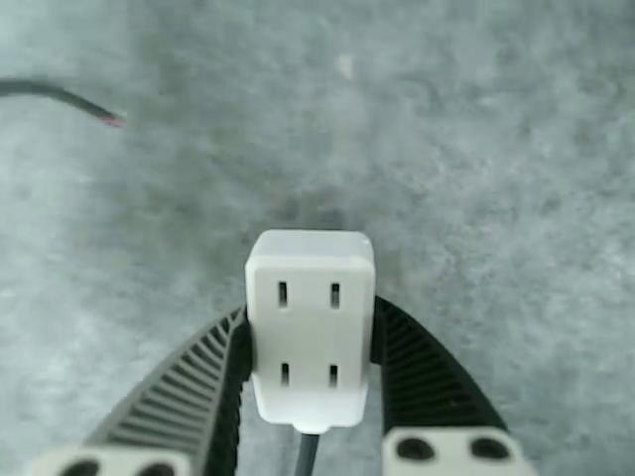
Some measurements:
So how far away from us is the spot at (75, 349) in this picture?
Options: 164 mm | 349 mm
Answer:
164 mm
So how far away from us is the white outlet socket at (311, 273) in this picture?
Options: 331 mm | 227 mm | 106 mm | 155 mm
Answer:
106 mm
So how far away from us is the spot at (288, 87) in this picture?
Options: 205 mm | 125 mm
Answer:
125 mm
